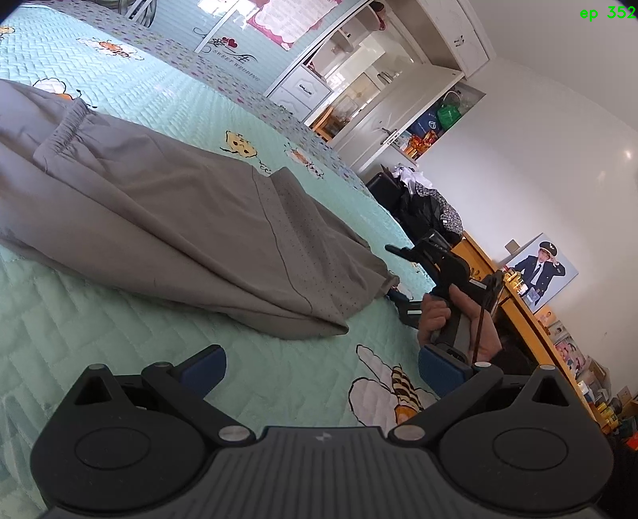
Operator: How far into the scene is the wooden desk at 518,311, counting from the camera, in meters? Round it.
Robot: 1.3
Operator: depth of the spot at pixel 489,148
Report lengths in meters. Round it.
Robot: 2.1
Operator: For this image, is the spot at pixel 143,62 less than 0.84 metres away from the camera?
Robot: Yes
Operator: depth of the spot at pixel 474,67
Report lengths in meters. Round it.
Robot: 2.3
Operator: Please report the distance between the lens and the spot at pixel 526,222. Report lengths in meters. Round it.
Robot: 1.8
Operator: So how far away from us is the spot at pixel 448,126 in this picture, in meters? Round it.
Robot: 2.5
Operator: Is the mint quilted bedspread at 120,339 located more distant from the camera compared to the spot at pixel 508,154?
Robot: No
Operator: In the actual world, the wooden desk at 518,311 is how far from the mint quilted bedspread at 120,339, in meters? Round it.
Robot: 1.7
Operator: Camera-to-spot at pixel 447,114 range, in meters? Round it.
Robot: 2.4
